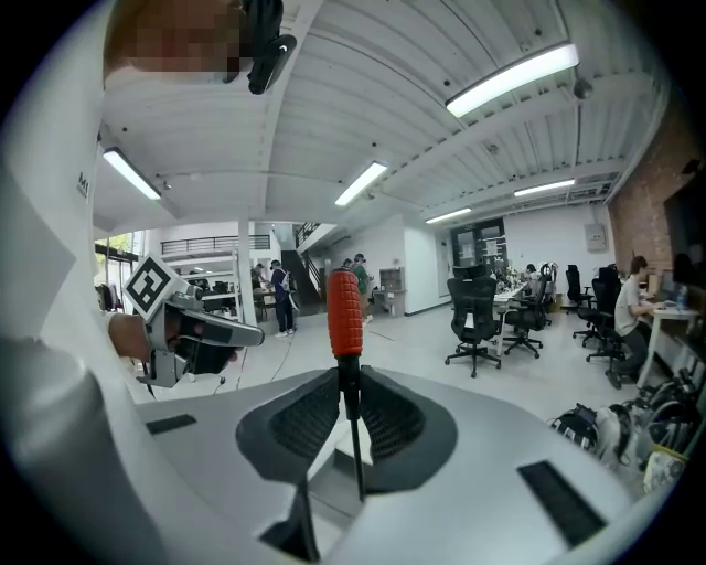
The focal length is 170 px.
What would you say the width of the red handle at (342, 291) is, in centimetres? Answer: 2.2 centimetres
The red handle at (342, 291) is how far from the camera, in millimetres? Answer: About 115 millimetres from the camera.
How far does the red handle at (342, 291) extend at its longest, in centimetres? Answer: Roughly 5.9 centimetres at its longest.
